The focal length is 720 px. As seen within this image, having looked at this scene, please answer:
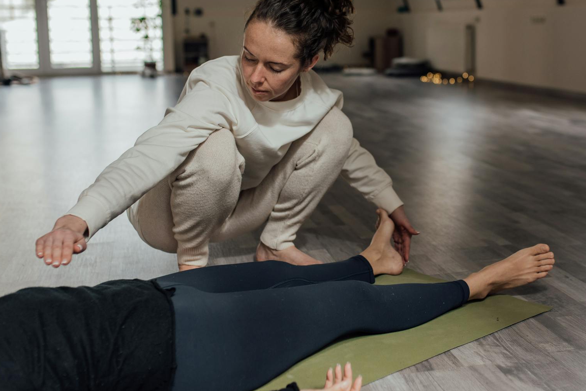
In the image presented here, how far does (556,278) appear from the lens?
1.84m

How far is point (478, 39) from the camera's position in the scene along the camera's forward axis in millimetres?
8103

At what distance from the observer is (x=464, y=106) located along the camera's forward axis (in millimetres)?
5834

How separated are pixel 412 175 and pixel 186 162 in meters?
1.80

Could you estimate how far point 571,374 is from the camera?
4.33 ft

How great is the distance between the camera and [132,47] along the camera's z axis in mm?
9907

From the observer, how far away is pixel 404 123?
16.0ft

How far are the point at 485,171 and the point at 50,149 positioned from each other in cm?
230

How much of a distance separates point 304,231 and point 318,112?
654 mm

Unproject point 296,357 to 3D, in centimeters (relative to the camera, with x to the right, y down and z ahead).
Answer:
(1, 28, 126)

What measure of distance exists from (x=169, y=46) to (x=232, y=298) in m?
9.06

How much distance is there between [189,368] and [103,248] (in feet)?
3.76

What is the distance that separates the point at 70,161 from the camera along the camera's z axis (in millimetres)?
3605

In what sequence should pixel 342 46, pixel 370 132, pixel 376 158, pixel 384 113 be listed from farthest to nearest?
pixel 384 113 → pixel 370 132 → pixel 376 158 → pixel 342 46

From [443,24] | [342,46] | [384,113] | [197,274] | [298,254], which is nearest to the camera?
[197,274]

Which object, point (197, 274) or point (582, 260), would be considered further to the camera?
point (582, 260)

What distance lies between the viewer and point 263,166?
5.83ft

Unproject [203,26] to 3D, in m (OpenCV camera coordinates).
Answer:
(-1.27, -2.38, 10.16)

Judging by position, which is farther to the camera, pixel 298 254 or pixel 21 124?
pixel 21 124

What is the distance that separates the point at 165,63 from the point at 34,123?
5.03 m

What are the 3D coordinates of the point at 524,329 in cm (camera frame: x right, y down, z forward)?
(50, 29, 153)

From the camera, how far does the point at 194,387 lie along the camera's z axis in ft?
3.66
